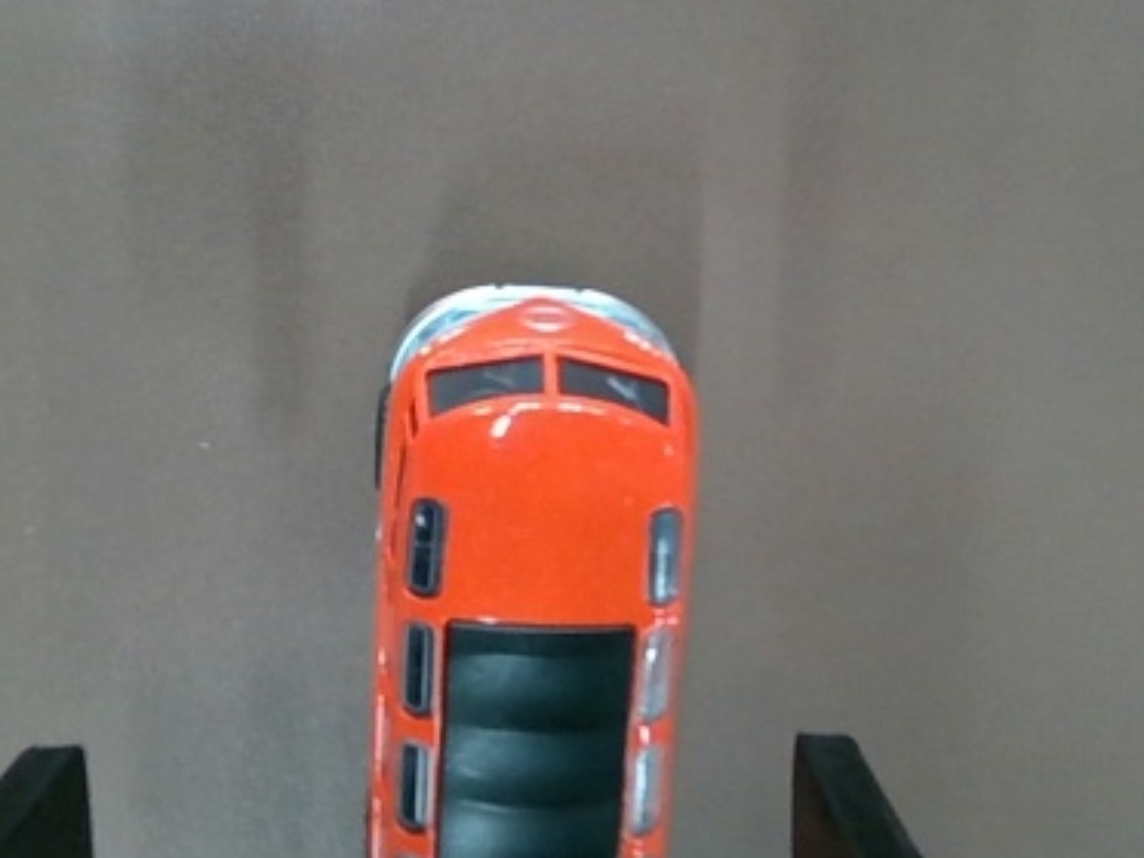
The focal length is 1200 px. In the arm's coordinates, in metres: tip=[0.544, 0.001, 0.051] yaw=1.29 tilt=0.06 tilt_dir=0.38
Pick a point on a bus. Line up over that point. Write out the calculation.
Bus: at (530, 702)
Where the gripper would land: (449, 744)
Offset right in the image ≈ 0.012 m
Offset up in the image ≈ 0.006 m
Image right, in the arm's axes = (cos(yaw), sin(yaw)) = (cos(1.29), sin(1.29)) = (0.277, 0.961)
Image up, in the arm's axes = (-sin(yaw), cos(yaw)) = (-0.961, 0.277)
Move = offset right * image right + offset up * image up = 0.012 * (0.277, 0.961) + 0.006 * (-0.961, 0.277) = (-0.002, 0.013) m
Goal = tip + move = (0.544, 0.001) + (-0.002, 0.013) = (0.542, 0.014) m
Length of the move = sqrt((-0.002)^2 + 0.013^2) = 0.013 m
Lined up before the move (within 0.02 m)? 0.013 < 0.02, so yes
